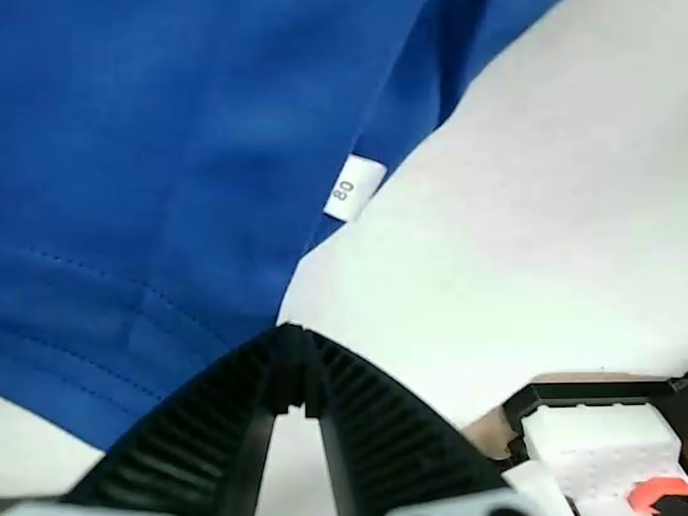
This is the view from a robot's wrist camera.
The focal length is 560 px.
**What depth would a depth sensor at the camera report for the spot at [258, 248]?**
13.0cm

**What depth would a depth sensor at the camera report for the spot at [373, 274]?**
15.2cm

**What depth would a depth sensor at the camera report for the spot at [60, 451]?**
17.2cm

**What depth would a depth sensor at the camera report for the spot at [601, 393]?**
20.6cm

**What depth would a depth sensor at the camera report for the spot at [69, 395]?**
15.3cm

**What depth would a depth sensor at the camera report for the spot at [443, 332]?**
17.2cm

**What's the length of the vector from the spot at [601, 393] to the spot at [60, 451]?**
18.4cm

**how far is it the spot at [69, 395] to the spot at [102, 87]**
8.9cm

